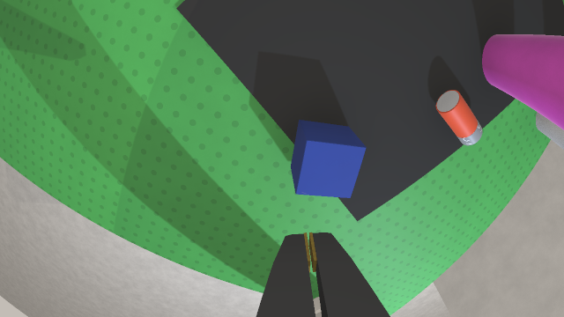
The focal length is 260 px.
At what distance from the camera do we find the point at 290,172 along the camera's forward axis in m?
0.222

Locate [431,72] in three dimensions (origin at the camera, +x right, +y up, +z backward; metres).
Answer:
(0.126, 0.073, -0.184)

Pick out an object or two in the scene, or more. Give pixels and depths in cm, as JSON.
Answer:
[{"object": "cube", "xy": [325, 159], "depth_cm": 16.8}, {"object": "battery", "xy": [459, 117], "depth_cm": 17.6}, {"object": "cup", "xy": [529, 70], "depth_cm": 12.0}]

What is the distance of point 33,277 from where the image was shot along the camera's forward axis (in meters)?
1.349

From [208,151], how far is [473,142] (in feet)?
0.778

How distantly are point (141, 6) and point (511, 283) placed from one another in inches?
31.64

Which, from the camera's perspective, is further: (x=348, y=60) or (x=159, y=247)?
(x=159, y=247)

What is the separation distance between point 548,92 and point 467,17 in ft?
0.323

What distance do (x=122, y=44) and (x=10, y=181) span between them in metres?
1.709

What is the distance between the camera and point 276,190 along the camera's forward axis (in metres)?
0.230

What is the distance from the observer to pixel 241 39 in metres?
0.168

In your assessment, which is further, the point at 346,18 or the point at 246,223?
the point at 246,223

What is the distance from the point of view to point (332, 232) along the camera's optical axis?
0.258m

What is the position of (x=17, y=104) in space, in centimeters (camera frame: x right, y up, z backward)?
(-28.7, 5.9, -16.7)

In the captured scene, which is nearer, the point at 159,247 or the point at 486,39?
the point at 486,39

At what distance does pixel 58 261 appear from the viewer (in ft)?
3.997

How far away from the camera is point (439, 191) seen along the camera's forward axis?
245mm

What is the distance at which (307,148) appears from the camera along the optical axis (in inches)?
6.43
